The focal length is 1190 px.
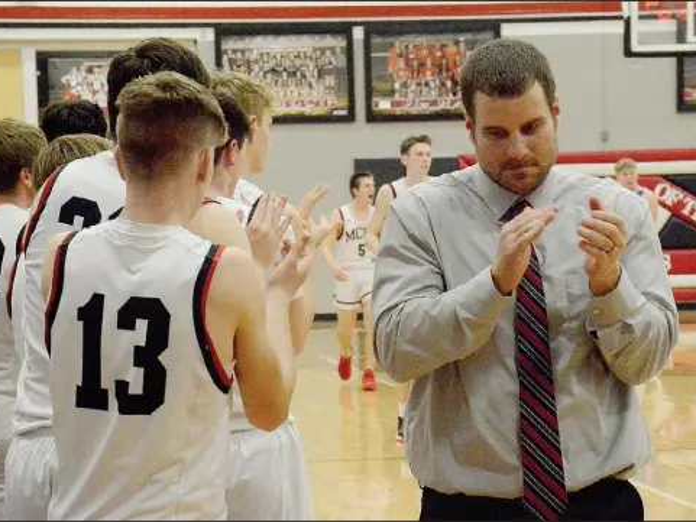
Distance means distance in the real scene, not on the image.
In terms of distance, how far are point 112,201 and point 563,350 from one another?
120 cm

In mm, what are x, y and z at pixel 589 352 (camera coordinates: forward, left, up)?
(2586, -527, -199)

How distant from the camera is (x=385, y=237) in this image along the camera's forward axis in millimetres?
2725

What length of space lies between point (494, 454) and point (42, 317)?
1186mm

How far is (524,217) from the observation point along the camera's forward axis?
2403mm

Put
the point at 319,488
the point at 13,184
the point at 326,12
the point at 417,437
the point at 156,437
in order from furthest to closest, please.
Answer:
the point at 326,12 → the point at 319,488 → the point at 13,184 → the point at 417,437 → the point at 156,437

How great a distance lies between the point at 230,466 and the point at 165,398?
1007 mm

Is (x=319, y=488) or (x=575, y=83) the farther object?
(x=575, y=83)

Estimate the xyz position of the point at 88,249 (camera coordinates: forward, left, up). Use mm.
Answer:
(2273, 497, 22)

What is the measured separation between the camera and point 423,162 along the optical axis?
997 cm

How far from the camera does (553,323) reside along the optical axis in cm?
257

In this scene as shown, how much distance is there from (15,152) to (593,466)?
229 cm

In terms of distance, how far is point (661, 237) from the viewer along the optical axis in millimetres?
15151

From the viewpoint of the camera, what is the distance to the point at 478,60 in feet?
8.72

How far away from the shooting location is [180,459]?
7.26 feet

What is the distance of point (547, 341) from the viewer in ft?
8.40

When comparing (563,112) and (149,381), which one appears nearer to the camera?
(149,381)

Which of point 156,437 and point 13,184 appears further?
point 13,184

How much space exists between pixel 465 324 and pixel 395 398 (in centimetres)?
756

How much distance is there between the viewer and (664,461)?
731 cm

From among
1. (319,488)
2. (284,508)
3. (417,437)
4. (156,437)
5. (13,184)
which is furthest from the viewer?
(319,488)

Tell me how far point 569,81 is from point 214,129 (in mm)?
13656

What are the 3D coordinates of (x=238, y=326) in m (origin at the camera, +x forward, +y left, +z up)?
(2.24, 0.21, -0.12)
